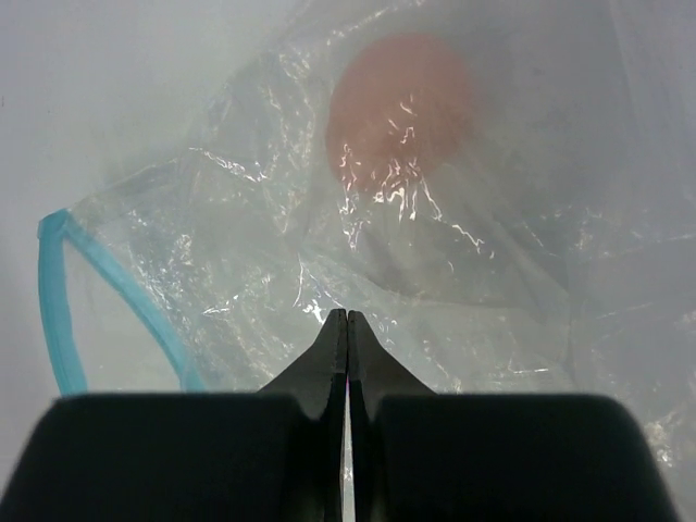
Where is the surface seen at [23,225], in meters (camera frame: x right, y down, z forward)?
(-0.226, -0.027, 0.289)

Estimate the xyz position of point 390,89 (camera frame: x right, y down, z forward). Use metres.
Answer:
(0.016, -0.071, 0.171)

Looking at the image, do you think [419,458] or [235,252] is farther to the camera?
[235,252]

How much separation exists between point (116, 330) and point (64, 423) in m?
0.278

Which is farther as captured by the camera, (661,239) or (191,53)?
(191,53)

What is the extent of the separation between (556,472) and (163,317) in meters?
0.260

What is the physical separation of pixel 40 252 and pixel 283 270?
19.4cm

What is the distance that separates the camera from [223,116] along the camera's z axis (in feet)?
0.674

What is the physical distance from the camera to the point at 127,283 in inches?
10.28

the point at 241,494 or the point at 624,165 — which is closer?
the point at 241,494

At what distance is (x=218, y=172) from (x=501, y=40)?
0.141 m

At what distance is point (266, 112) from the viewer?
0.642 ft

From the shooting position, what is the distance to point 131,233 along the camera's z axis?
9.83 inches

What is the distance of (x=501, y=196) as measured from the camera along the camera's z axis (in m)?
0.165

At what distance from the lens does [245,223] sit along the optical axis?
216mm

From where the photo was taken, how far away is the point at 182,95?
21.1cm

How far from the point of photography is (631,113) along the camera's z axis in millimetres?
142

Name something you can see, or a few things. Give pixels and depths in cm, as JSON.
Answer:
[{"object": "zip-top bag", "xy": [250, 250], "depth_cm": 21.8}]
